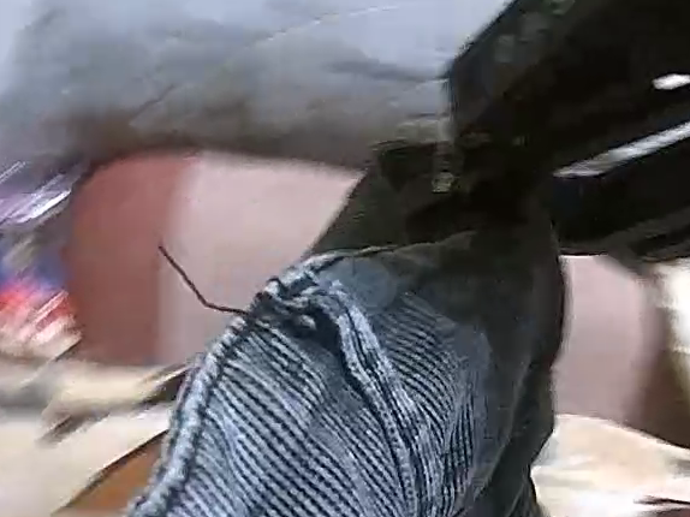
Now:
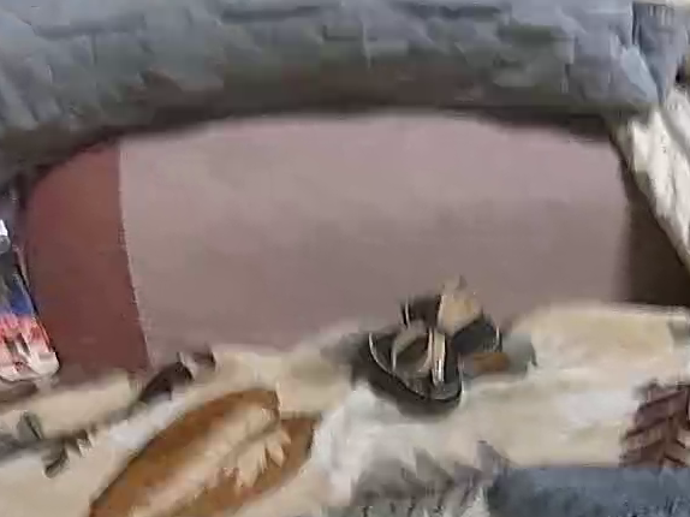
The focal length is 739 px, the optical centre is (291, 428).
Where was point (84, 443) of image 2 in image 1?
[89, 421]
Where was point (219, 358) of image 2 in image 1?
hidden
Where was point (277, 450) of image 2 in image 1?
hidden
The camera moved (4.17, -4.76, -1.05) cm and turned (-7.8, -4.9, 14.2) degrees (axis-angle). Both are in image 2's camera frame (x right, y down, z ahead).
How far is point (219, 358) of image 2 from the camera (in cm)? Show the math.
In image 1: hidden, so can't triangulate
Depth ≈ 50.7 cm
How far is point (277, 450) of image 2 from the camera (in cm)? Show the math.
In image 1: hidden, so can't triangulate
Depth ≈ 43.1 cm
